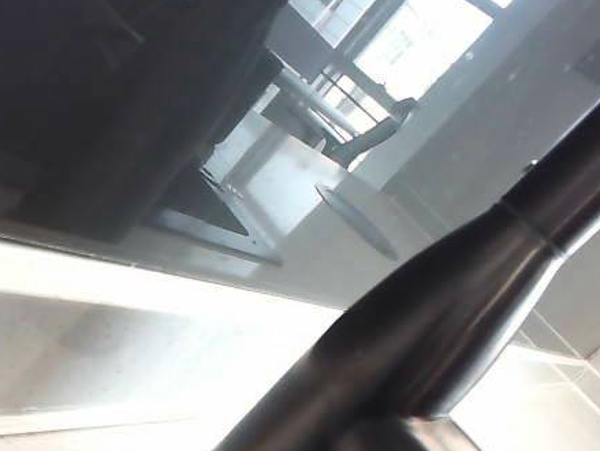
* **camera range to the faucet located at x=417, y=328:** 0.164 m
* **larger camera distance the surface at x=194, y=372 or the surface at x=362, y=258:** The surface at x=362, y=258
* **the surface at x=522, y=207 distance from the surface at x=194, y=372:** 0.136 m
